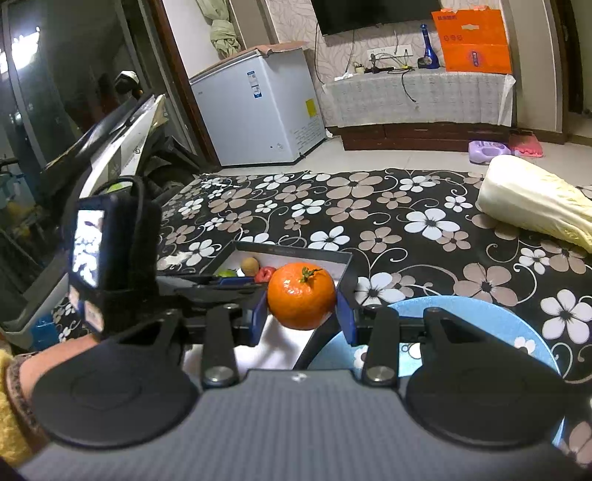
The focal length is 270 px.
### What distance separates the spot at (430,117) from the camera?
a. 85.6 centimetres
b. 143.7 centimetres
b.

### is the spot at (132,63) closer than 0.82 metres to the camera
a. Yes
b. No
b.

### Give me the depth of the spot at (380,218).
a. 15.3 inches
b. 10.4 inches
a.

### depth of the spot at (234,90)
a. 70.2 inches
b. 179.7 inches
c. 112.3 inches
a.

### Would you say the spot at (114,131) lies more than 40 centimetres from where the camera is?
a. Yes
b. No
a.

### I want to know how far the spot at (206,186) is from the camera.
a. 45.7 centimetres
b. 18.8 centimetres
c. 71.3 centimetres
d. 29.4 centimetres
c.

